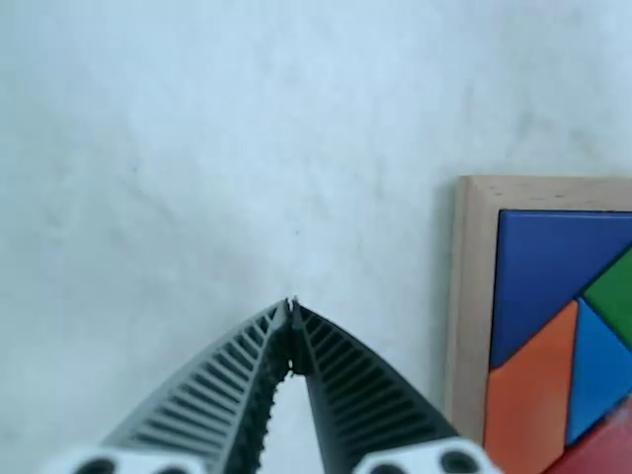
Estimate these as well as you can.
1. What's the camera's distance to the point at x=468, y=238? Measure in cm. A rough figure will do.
Depth: 13 cm.
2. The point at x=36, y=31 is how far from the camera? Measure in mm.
Somewhere near 124 mm.
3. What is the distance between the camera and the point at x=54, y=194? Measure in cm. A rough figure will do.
That's 13 cm.
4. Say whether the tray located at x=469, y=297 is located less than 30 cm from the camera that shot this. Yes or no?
Yes.
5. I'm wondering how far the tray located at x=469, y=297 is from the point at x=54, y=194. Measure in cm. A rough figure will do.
Roughly 12 cm in a straight line.
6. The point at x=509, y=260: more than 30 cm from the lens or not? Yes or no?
No.
